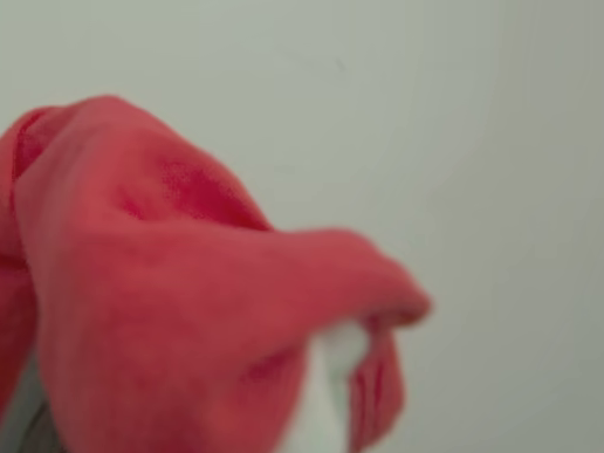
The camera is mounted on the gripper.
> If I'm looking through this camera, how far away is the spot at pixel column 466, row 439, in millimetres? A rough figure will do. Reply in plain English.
Its depth is about 747 millimetres.
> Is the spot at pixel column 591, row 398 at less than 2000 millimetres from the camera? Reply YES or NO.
YES.
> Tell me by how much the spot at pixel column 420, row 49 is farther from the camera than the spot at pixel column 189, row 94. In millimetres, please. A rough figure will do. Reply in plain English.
by 123 millimetres
